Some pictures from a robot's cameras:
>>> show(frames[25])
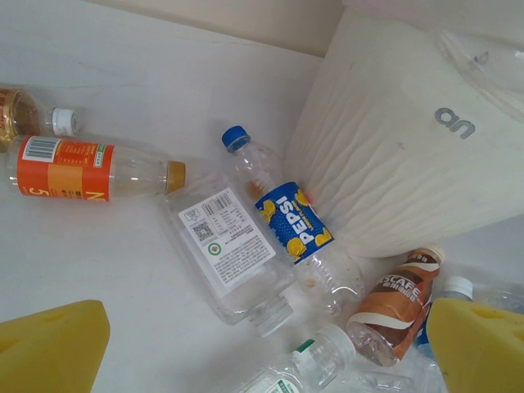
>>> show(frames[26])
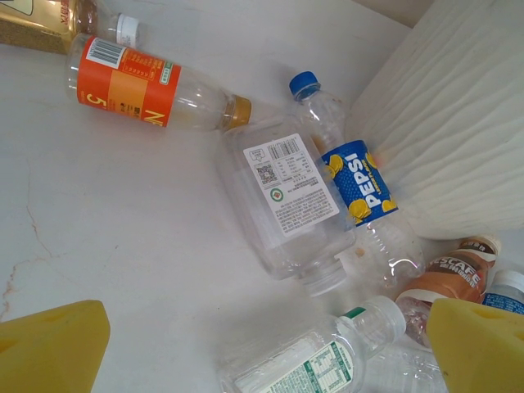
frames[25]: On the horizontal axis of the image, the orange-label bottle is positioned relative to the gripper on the left.
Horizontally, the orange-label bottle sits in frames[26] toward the left.
